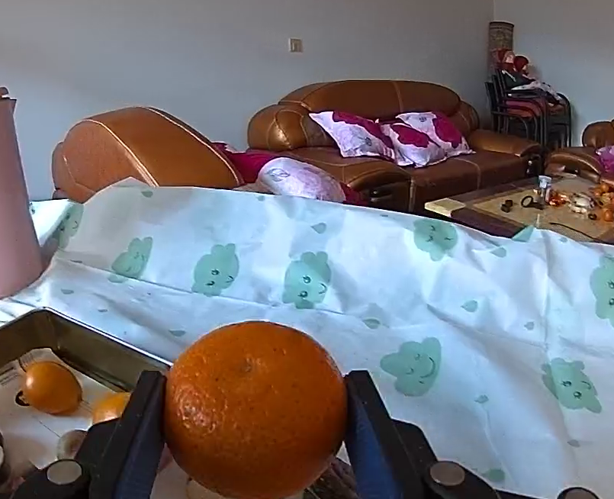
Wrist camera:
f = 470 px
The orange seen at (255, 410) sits 0.10 metres from the camera.
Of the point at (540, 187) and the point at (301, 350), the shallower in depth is the point at (301, 350).
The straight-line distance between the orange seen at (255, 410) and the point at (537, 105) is 4.18 metres.
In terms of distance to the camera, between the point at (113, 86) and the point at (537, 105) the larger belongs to the point at (537, 105).
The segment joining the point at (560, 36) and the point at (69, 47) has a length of 4.08 metres.
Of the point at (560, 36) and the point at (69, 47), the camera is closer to the point at (69, 47).
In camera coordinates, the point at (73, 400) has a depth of 0.26 metres.
